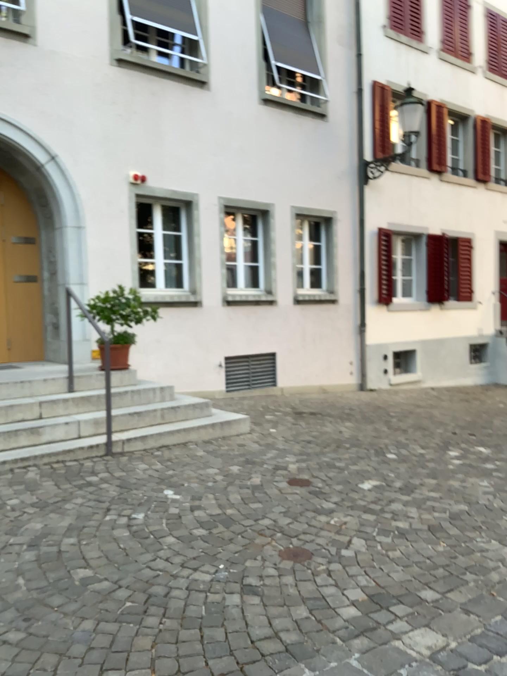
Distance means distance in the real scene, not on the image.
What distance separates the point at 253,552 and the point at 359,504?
102cm

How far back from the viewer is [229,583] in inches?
110

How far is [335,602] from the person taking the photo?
2.62 m

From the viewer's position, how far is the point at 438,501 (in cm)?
390

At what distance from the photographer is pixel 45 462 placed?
4785 millimetres

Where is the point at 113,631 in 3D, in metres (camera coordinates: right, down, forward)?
(-0.59, 1.27, 2.39)

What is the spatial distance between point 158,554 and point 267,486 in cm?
128

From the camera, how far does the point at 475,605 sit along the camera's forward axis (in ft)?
8.81

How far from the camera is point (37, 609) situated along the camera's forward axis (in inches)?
99.1

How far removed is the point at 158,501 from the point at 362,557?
4.78 ft

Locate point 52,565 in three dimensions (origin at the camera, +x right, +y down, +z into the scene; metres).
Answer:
(-1.03, 1.21, 2.93)

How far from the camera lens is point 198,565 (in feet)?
9.80

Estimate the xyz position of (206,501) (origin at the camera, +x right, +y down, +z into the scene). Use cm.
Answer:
(-32, 117, 389)

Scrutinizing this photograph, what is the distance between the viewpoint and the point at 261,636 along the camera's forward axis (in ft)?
7.93

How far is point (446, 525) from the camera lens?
3.64m
